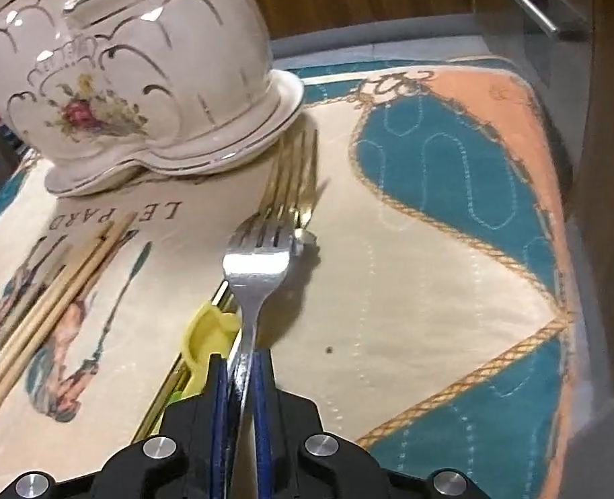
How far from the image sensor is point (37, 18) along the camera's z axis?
5.97 inches

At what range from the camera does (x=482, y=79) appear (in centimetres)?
21.2

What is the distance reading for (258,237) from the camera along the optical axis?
16.1 centimetres

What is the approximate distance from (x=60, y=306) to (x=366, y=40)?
1.612 m

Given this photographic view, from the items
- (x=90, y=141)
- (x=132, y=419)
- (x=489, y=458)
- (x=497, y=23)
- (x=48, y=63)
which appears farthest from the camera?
(x=497, y=23)

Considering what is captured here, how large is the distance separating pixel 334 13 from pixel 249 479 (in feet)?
5.400

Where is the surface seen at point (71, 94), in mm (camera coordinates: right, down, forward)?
(-116, -81, 175)

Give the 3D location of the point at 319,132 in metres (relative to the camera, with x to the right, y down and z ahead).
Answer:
(0.008, -0.063, 0.219)

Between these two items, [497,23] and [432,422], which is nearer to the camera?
[432,422]

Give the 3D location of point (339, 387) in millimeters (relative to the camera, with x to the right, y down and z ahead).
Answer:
(11, 41, 121)

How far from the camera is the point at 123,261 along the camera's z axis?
19.2 cm

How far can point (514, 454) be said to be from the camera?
0.307 ft

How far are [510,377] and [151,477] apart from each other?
9.9cm

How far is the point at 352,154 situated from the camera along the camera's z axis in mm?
198

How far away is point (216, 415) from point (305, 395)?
0.041 m

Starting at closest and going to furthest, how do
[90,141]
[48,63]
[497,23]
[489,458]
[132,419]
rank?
[489,458] < [132,419] < [48,63] < [90,141] < [497,23]

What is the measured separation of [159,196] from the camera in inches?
8.75

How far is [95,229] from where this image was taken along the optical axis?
0.714ft

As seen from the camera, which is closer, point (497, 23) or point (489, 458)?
point (489, 458)

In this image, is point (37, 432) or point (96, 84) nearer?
point (37, 432)

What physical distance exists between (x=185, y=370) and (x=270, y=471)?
72 millimetres

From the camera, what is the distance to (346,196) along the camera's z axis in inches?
7.04

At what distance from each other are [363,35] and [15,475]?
1.685 m
